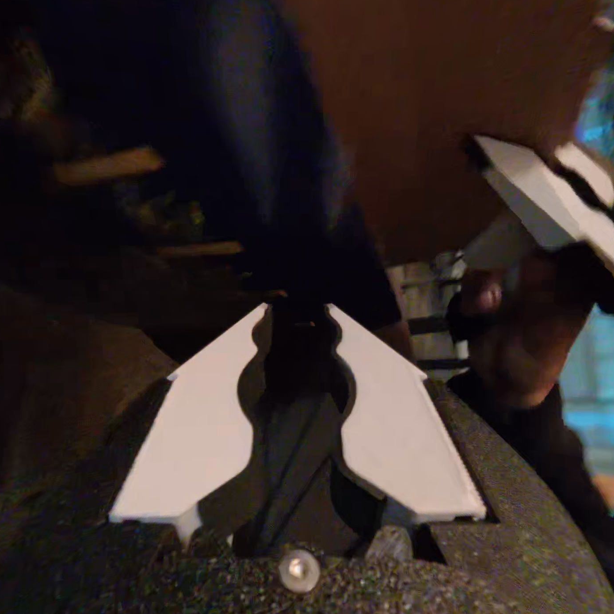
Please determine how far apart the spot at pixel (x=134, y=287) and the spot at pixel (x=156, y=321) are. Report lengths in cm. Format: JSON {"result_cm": 3.1}
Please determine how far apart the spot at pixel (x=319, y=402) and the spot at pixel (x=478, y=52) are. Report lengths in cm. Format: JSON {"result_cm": 24.8}
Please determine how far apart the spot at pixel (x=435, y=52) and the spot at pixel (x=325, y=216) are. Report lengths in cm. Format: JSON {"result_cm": 6.5}
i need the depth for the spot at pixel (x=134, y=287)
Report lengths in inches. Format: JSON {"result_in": 7.5}
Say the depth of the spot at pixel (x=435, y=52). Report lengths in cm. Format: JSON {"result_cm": 13.3}
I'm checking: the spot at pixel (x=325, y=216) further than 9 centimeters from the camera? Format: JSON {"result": true}
